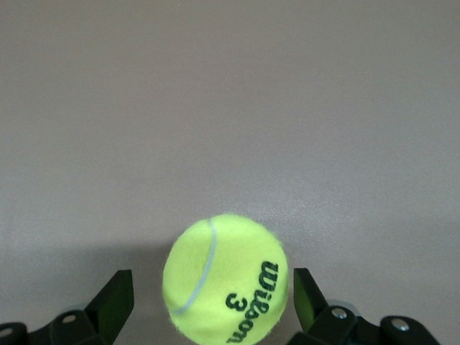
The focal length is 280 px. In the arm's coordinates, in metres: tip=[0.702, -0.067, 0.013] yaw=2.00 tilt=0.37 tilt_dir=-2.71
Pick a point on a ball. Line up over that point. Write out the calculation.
Ball: at (226, 280)
Going straight down, the gripper lands at: (213, 274)
Offset right in the image ≈ 0.009 m
Offset up in the image ≈ 0.001 m
Image right, in the arm's axes = (cos(yaw), sin(yaw)) = (cos(2.00), sin(2.00)) = (-0.416, 0.909)
Image up, in the arm's axes = (-sin(yaw), cos(yaw)) = (-0.909, -0.416)
Move = offset right × image right + offset up × image up = 0.009 × (-0.416, 0.909) + 0.001 × (-0.909, -0.416) = (-0.005, 0.008) m
Target = tip + move = (0.702, -0.067) + (-0.005, 0.008) = (0.697, -0.059) m
Distance to move = √((-0.005)² + 0.008²) = 0.009 m
Lined up before moving (within 0.02 m)? 0.009 < 0.02, so yes
